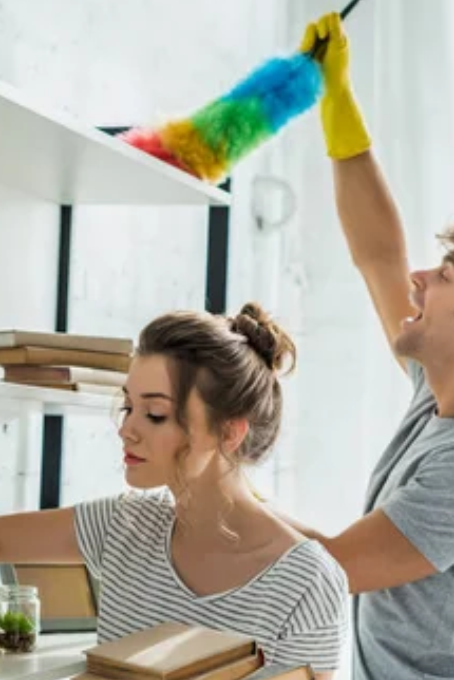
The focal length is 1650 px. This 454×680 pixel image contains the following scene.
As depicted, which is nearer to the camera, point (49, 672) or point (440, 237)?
point (49, 672)

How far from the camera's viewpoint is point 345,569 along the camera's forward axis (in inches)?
82.9

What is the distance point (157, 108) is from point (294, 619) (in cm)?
141

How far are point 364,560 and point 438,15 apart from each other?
5.52 ft

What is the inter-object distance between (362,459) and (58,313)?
1033mm

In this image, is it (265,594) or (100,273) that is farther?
(100,273)

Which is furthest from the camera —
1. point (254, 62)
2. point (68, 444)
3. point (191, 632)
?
point (254, 62)

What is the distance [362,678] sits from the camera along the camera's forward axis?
229 cm

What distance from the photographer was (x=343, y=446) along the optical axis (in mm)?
3500

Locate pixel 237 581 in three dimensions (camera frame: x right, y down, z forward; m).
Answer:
(0.01, 0.27, 1.85)

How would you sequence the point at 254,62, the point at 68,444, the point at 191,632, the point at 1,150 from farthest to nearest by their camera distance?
the point at 254,62 > the point at 68,444 > the point at 1,150 > the point at 191,632

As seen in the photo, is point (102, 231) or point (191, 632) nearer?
point (191, 632)

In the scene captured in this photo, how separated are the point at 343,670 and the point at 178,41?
4.41ft

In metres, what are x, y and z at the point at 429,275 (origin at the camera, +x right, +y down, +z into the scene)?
(0.28, -0.09, 2.34)

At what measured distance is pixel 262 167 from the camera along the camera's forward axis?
3479 millimetres

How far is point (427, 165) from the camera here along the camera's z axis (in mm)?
3446

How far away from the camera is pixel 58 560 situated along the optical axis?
2.01 metres

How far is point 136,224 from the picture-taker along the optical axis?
296 cm

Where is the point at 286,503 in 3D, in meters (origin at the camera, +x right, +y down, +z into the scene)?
(0.13, 0.35, 3.55)

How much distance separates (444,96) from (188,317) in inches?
68.0

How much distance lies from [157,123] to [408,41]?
1327mm

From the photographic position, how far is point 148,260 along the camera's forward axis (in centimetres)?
302

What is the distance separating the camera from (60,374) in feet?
6.51
